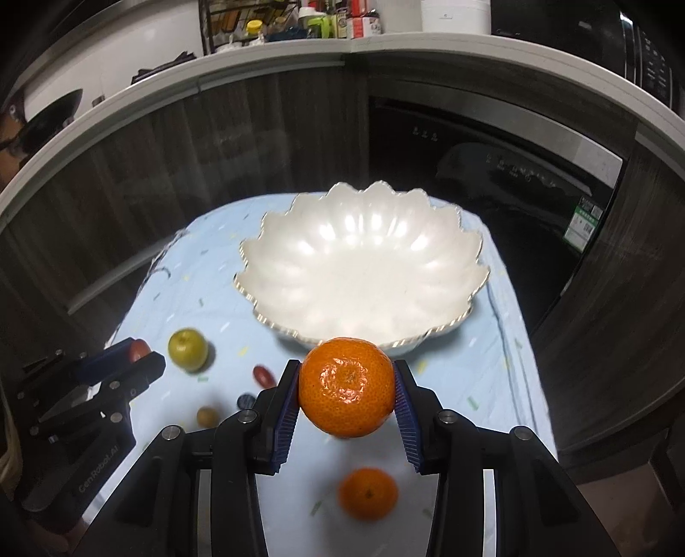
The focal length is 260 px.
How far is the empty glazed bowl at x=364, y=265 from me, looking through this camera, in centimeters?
34.7 cm
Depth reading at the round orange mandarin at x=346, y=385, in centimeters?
9.3 cm
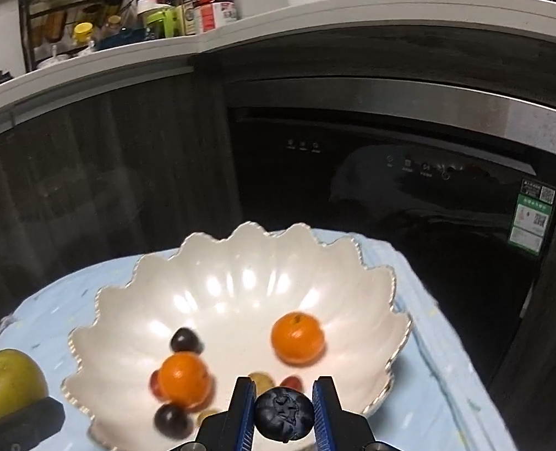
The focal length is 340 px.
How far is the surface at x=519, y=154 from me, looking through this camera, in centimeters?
30.3 cm
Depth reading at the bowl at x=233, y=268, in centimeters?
37.0 cm
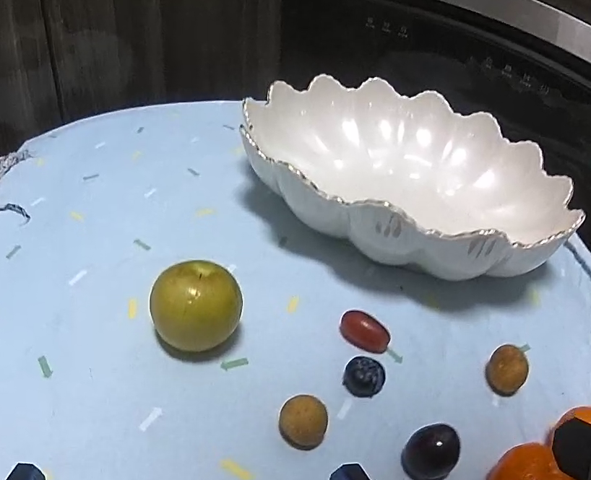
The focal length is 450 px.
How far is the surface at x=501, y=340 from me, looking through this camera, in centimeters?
26.9 cm
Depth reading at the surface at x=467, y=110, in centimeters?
60.0 cm
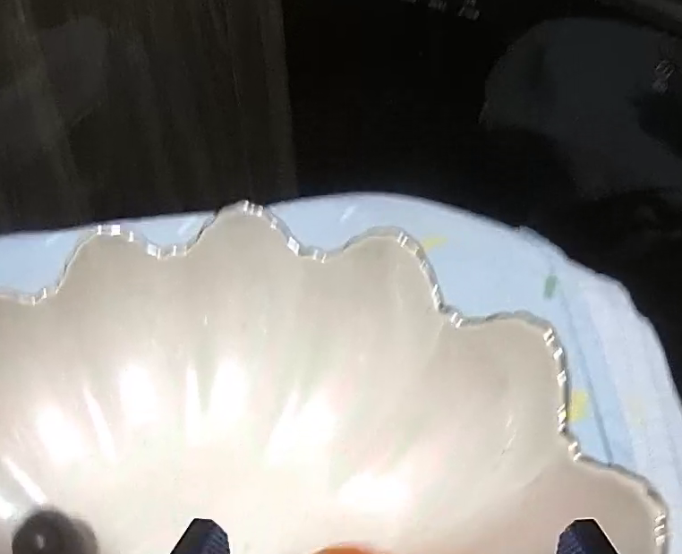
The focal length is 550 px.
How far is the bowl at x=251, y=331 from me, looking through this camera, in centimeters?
21.0 cm
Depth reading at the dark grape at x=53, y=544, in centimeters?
15.6 cm
